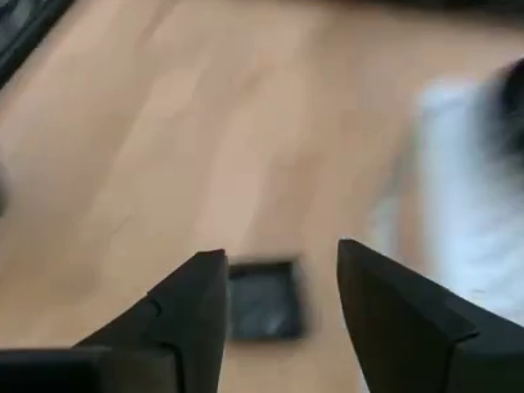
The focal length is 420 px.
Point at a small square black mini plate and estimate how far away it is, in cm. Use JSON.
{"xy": [266, 306], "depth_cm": 31.9}
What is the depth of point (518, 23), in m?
0.55
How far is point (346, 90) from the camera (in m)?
0.47
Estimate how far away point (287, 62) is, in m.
0.50
